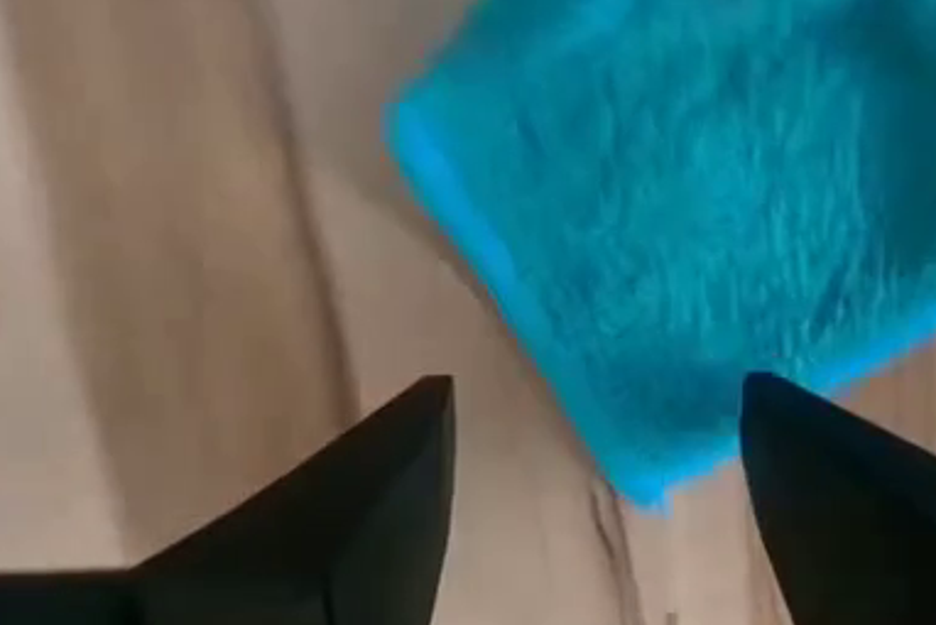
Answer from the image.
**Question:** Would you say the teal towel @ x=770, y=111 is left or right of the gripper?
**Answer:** right

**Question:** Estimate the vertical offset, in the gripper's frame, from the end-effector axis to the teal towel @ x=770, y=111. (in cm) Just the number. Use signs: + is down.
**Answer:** -3.8

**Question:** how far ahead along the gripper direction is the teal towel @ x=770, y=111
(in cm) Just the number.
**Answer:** 1.2

